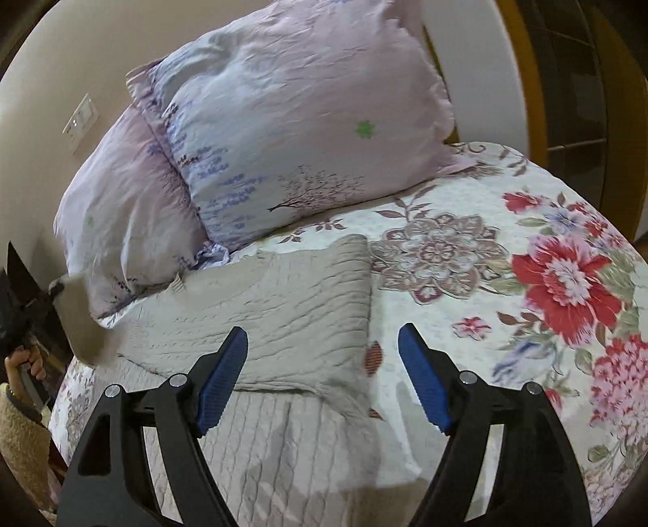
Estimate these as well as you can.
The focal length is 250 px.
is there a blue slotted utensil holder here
No

For this image, determine the depth of pixel [302, 211].
35.0 cm

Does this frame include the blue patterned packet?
No

